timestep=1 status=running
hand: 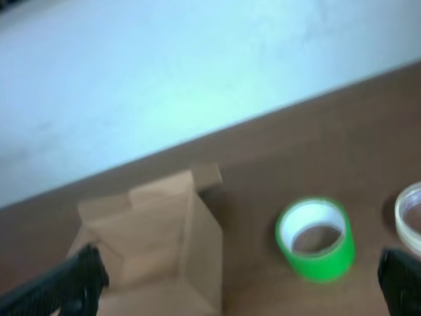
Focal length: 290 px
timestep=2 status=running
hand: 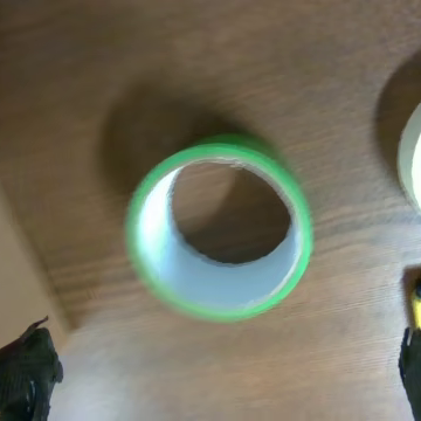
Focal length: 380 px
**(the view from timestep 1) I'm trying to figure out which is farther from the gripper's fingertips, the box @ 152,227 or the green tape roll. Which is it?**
the box

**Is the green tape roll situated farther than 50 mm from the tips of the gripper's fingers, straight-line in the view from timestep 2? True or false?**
true

